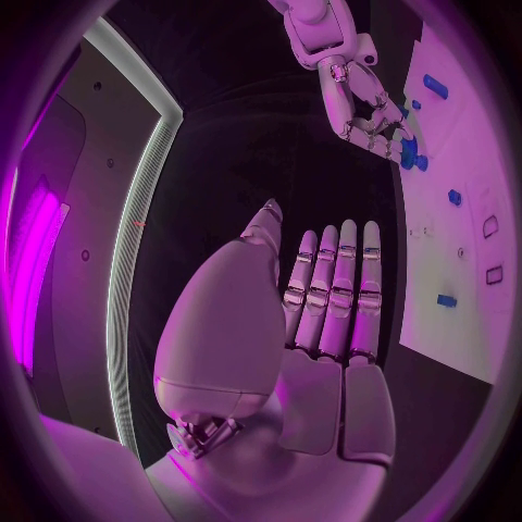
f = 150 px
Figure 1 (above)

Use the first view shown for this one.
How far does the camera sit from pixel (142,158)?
38.6 inches.

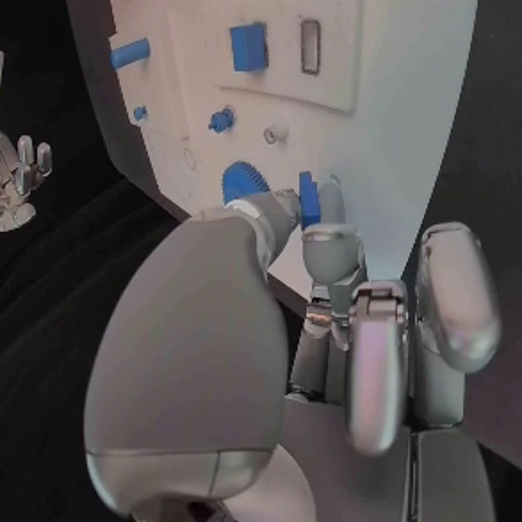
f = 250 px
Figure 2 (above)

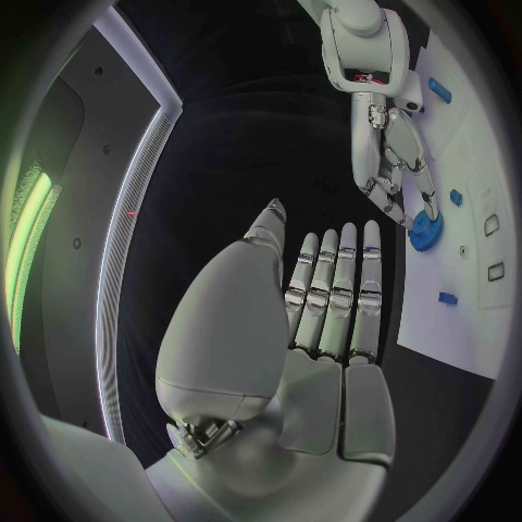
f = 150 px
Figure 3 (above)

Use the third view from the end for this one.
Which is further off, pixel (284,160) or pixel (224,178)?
Pixel (224,178).

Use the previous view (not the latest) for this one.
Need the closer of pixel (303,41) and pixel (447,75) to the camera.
Pixel (447,75).

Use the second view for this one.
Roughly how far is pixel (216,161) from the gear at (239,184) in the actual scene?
2.0 inches.

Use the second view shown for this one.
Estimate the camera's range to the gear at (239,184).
8.0 inches.

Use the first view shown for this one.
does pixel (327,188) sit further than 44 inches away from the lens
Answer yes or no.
No.

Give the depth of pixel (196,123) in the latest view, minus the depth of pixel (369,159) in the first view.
19.0 inches.

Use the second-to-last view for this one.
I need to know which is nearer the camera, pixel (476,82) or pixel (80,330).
Pixel (476,82).

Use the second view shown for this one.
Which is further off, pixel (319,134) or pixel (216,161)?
Pixel (216,161).

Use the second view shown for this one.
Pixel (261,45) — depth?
4.8 inches.

